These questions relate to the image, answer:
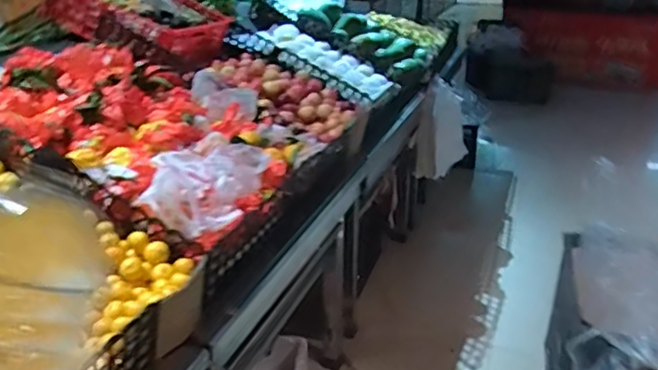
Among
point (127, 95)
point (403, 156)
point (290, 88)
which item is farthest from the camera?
point (403, 156)

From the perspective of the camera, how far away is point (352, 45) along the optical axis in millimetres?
2131

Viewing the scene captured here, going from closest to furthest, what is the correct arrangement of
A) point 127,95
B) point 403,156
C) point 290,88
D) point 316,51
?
point 127,95
point 290,88
point 316,51
point 403,156

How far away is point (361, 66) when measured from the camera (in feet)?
6.836

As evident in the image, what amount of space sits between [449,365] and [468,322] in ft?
0.893

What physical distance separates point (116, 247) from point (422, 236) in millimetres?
1953

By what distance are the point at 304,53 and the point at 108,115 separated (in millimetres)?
866

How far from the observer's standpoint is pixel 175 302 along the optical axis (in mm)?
960

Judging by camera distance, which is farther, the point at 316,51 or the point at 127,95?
the point at 316,51

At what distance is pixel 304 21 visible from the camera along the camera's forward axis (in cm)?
213.1

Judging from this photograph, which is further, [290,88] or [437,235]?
[437,235]

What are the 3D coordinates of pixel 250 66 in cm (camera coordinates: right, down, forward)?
(-24.0, -36.1, 179.4)

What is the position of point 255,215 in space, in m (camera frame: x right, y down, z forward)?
(-0.147, 0.061, 1.181)

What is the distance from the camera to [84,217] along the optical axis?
41.00 inches

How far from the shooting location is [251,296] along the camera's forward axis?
1178 millimetres

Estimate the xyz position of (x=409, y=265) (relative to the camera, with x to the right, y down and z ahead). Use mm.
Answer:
(357, 361, 2625)

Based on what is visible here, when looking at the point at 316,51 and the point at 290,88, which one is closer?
the point at 290,88

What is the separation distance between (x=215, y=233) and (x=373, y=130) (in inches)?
31.89

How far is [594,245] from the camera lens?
107.2cm

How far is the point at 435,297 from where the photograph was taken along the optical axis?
243.7 cm

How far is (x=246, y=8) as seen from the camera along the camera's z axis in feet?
7.039

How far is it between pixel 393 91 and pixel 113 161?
1041 mm

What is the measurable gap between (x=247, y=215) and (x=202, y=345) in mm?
261
